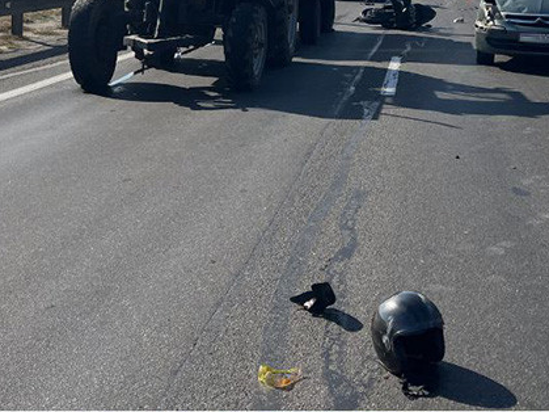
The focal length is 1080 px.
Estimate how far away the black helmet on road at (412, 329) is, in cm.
430.1
